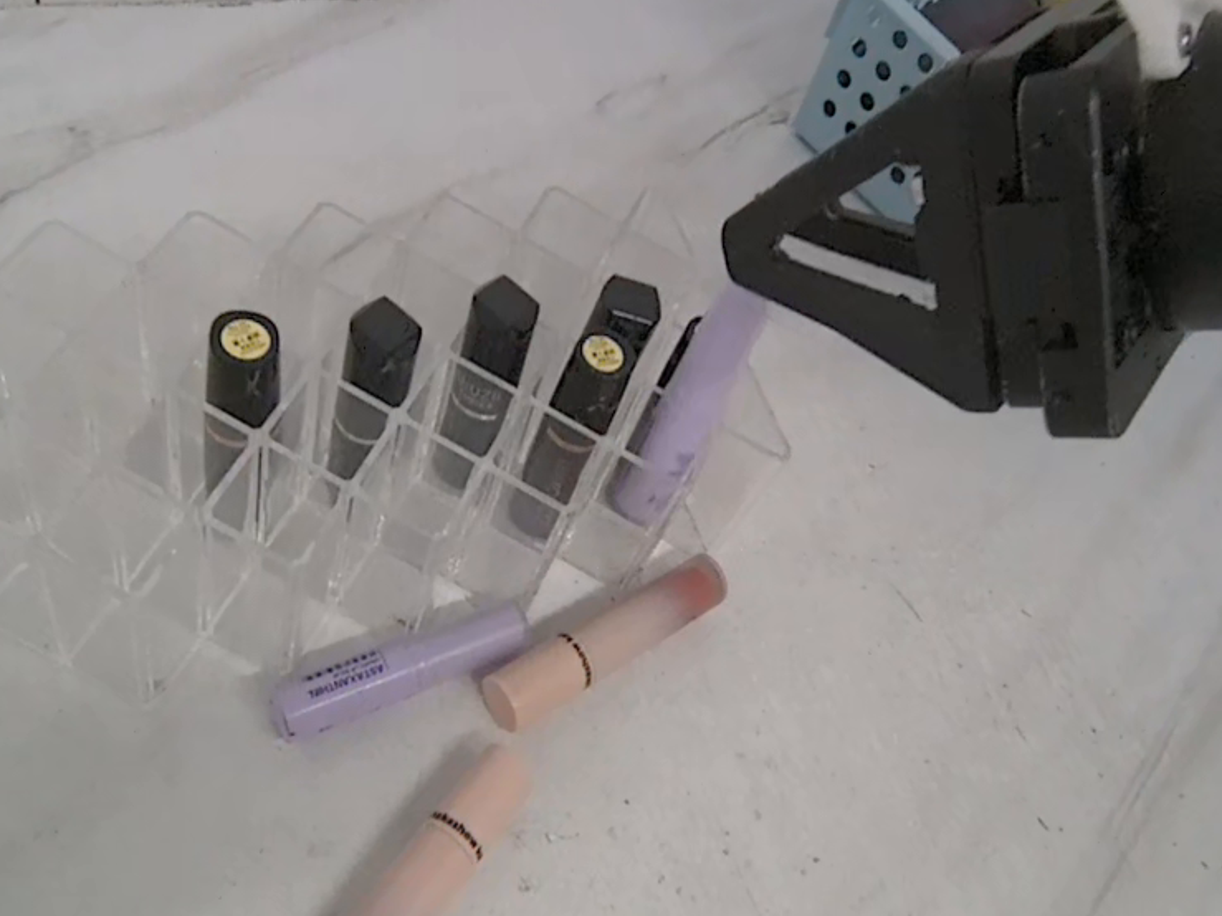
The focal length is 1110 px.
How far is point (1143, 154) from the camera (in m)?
0.188
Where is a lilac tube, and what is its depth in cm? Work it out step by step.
Pixel: (349, 685)
Endpoints: (271, 715), (524, 623)
Span in pixels = sqrt((524 - 271)^2 + (715 - 623)^2) = 269 px
Real span: about 8.3 cm
Distance from the camera = focal length * real span / span in pixels = 1110 * 8.3 / 269 = 34.2 cm
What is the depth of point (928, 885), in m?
0.366
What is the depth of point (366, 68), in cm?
46.4
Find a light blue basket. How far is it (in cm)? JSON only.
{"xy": [878, 45], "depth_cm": 46.8}
